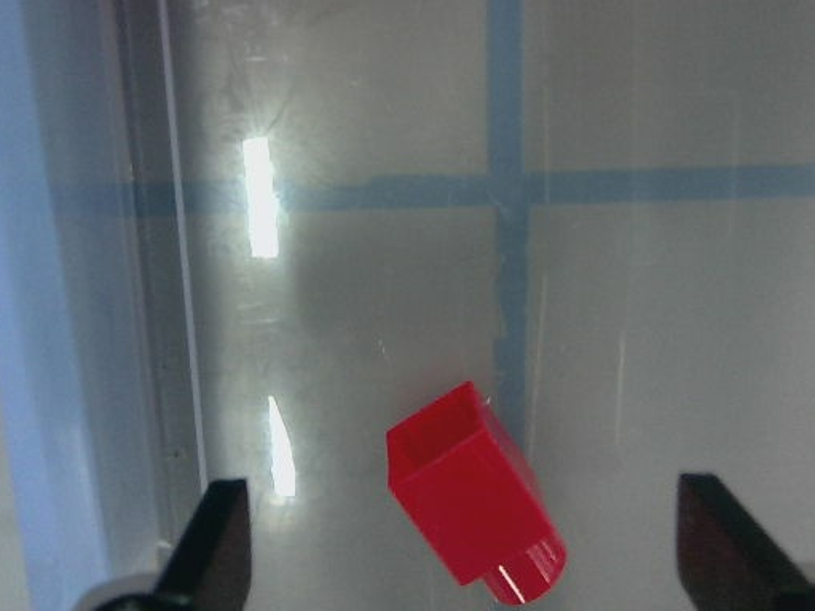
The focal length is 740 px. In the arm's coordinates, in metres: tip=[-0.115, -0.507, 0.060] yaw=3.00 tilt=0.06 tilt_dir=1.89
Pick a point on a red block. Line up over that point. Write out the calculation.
Red block: at (463, 479)
Going straight down, the gripper lands at: (435, 373)
Offset right in the picture ≈ 0.005 m
Offset up in the picture ≈ -0.013 m
Picture right, in the arm's axes = (cos(yaw), sin(yaw)) = (cos(3.00), sin(3.00)) = (-0.990, 0.141)
Picture up, in the arm's axes = (-sin(yaw), cos(yaw)) = (-0.141, -0.990)
Move = offset right * picture right + offset up * picture up = 0.005 * (-0.990, 0.141) + (-0.013) * (-0.141, -0.990) = (-0.003, 0.014) m
New position = tip + move = (-0.115, -0.507) + (-0.003, 0.014) = (-0.118, -0.493) m
Distance to move = sqrt((-0.003)^2 + 0.014^2) = 0.014 m
Lined up to begin with (within 0.02 m)? 0.014 < 0.02, so yes
